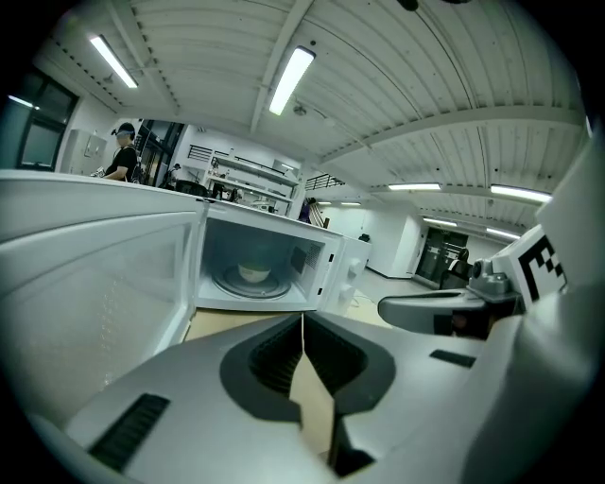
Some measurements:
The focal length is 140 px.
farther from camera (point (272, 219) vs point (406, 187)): Point (406, 187).
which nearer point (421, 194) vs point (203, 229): Point (203, 229).
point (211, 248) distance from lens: 18.6 in.
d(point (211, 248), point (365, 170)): 162.2 in.
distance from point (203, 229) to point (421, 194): 189.9 in.
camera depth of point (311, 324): 3.8 in.
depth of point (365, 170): 135.8 in.
